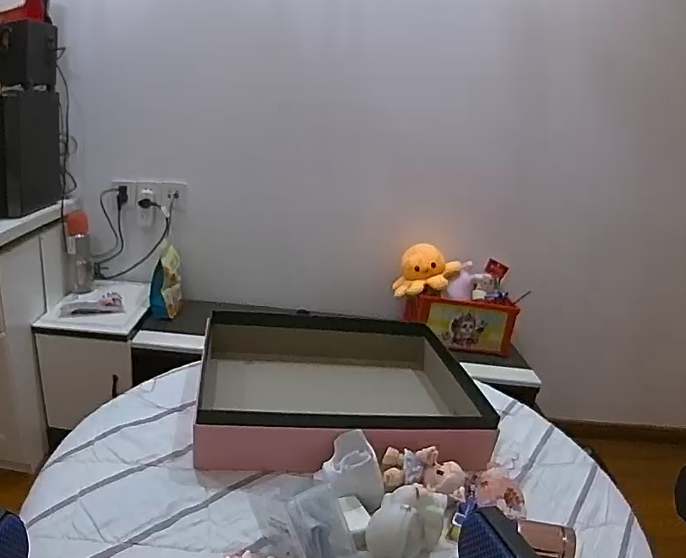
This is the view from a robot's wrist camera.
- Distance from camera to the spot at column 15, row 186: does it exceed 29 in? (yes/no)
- yes
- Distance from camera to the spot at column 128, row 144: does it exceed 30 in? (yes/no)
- yes
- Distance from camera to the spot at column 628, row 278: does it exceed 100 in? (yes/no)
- no
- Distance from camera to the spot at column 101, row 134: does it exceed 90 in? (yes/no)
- no
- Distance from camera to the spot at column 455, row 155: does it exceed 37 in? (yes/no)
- yes
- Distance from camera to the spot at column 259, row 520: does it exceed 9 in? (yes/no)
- yes
